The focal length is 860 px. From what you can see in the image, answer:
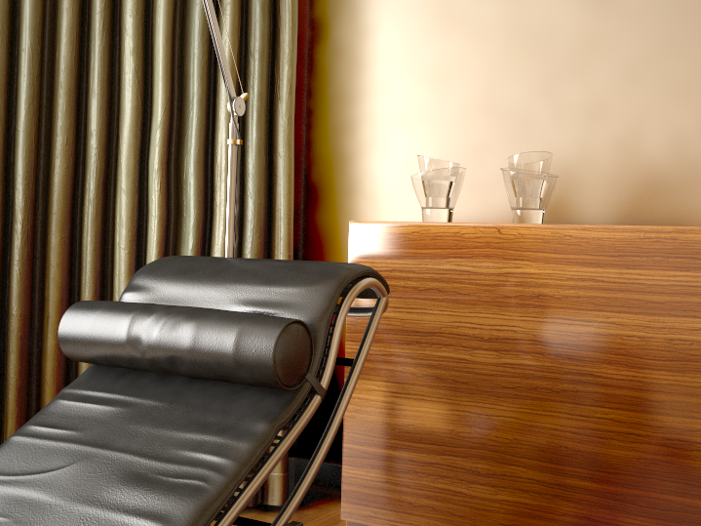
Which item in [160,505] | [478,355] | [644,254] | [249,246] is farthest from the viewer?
[249,246]

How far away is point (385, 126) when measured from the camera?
280 centimetres

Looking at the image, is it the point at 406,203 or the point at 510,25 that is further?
the point at 406,203

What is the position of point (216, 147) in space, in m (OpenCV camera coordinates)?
(-0.42, -0.36, 2.70)

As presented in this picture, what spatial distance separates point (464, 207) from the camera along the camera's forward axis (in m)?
2.66

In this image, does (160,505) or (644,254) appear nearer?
(160,505)

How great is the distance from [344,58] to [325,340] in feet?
4.81

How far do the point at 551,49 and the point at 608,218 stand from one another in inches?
21.0

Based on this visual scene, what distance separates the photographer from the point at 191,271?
193 cm

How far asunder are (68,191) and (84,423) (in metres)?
1.11

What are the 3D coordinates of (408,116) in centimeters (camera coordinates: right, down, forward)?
(19, -47, 276)

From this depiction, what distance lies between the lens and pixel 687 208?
7.58ft

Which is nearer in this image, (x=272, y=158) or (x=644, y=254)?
(x=644, y=254)

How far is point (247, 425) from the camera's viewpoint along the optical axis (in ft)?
5.17

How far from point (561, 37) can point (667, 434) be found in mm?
1195

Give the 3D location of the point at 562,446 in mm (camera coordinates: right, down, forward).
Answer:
(506, 437, 2060)

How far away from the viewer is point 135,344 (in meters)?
1.73

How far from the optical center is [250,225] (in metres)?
2.70

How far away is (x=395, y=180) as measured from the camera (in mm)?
2788

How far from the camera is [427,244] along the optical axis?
7.35ft

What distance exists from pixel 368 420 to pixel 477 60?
3.75 feet

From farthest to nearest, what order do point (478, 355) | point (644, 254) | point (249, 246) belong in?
1. point (249, 246)
2. point (478, 355)
3. point (644, 254)

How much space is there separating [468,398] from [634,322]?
1.53ft
